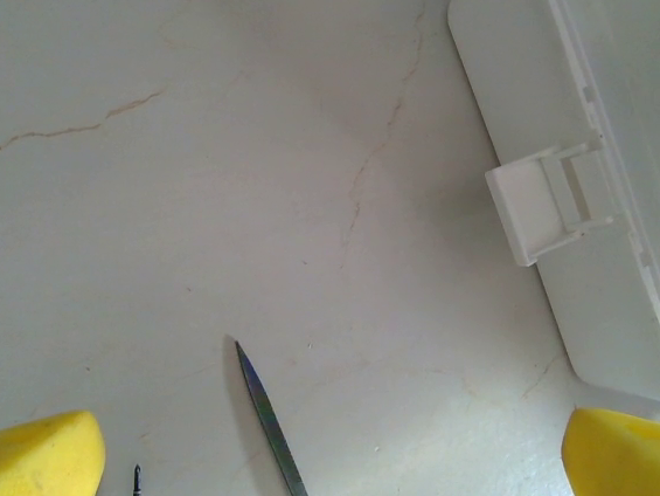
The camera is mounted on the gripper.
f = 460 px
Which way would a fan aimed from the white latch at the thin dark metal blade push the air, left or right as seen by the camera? Left
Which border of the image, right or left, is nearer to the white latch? Right
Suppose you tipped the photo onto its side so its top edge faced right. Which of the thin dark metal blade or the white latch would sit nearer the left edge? The thin dark metal blade
